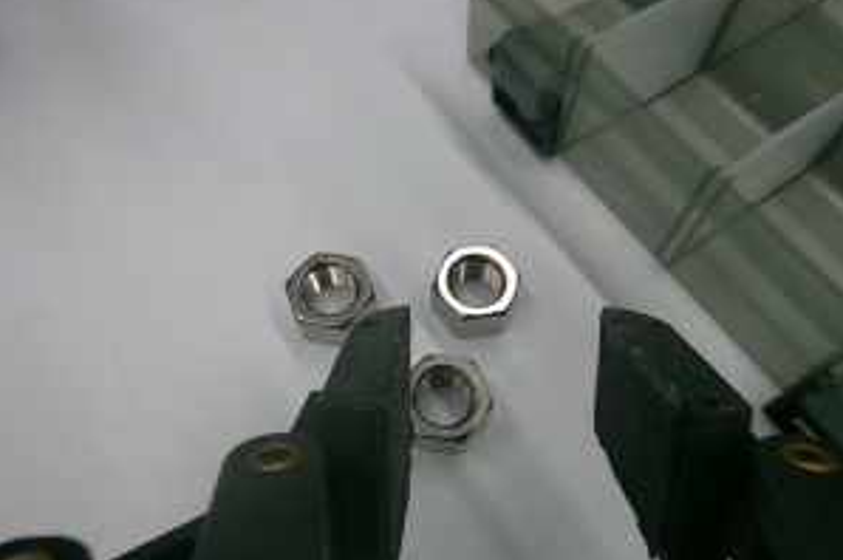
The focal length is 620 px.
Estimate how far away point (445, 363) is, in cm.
15.2
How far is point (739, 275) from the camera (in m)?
0.149
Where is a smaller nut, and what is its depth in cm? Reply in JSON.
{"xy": [329, 312], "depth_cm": 16.4}
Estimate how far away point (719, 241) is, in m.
0.148
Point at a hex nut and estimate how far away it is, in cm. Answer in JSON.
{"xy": [473, 264], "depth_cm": 16.4}
